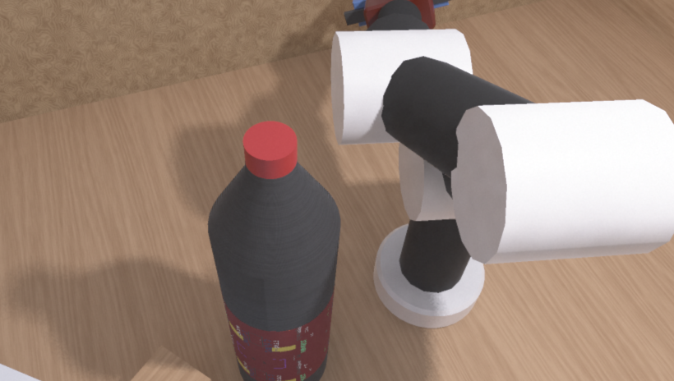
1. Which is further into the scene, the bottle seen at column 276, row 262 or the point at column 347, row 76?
the point at column 347, row 76
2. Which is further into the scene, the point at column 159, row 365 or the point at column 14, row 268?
the point at column 14, row 268
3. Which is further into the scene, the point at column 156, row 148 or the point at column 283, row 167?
the point at column 156, row 148
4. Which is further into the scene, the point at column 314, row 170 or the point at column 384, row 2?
the point at column 314, row 170
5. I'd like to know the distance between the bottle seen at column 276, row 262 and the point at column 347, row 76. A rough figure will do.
14 centimetres
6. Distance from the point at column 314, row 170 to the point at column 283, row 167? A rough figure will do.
40 centimetres
